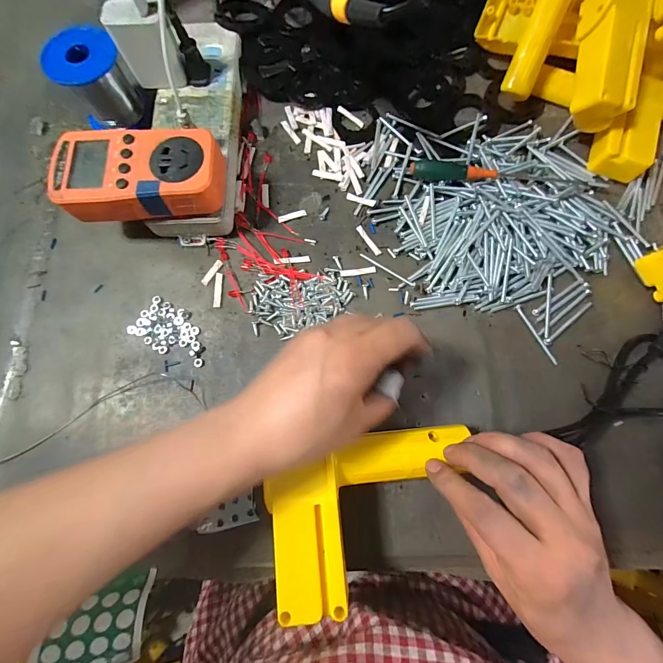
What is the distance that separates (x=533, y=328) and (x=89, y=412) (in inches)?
15.22

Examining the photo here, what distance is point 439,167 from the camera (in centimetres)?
30.7

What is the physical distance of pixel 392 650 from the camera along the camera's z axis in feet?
0.645

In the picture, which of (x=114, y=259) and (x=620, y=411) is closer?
(x=620, y=411)

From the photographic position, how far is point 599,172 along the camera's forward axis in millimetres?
320

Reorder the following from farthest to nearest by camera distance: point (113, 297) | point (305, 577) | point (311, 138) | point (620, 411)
point (311, 138) > point (113, 297) > point (620, 411) > point (305, 577)

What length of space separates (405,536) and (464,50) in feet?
1.601

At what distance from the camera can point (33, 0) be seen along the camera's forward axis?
17.27 inches

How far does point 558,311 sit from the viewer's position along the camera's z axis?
291 mm

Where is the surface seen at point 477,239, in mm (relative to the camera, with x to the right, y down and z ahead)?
(130, -82, 294)

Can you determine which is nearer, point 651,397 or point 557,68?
point 651,397

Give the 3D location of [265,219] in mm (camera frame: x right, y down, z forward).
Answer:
(-64, -109, 323)

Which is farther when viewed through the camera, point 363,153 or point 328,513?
point 363,153

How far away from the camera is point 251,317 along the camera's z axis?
29.9 cm

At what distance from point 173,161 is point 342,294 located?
17.4 cm

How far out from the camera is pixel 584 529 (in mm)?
177

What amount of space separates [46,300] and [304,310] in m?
0.246

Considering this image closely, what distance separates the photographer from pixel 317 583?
21.2cm

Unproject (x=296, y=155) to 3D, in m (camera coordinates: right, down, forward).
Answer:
(-0.036, -0.183, 0.345)

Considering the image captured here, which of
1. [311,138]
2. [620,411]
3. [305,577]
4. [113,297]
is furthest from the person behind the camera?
[311,138]

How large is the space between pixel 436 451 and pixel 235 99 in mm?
378

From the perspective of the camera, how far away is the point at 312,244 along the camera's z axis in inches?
12.46

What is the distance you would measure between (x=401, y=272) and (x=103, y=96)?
1.192ft
